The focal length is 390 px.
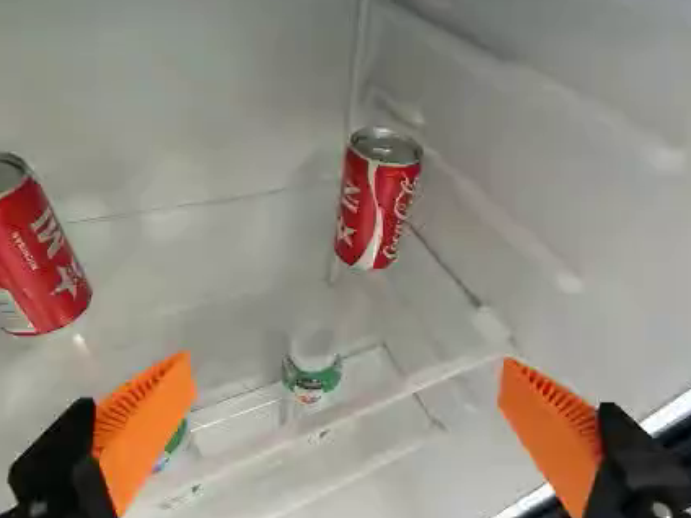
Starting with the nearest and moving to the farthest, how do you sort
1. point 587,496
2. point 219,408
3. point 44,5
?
point 587,496 → point 44,5 → point 219,408

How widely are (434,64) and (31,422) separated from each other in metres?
0.467

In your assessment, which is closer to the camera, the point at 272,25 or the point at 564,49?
the point at 564,49

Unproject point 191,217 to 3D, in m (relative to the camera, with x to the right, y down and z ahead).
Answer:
(-0.152, -0.040, 0.389)

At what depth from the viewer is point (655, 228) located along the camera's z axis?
0.626 ft

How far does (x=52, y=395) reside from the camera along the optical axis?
0.370 meters

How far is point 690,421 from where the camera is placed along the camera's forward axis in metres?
0.213

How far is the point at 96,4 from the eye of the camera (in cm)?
26.5

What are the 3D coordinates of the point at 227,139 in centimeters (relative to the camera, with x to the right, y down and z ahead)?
(-10.7, -10.7, 35.8)

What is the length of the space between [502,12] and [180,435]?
1.155 feet

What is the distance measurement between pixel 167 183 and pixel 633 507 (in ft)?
1.238

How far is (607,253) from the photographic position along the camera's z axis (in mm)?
215

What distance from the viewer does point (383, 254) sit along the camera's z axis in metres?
0.316

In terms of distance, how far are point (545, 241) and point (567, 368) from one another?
0.088m

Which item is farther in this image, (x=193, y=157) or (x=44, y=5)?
(x=193, y=157)

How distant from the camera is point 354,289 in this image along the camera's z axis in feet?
1.698

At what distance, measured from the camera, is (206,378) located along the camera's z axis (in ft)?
1.367

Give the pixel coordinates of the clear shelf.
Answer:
(220, 254)
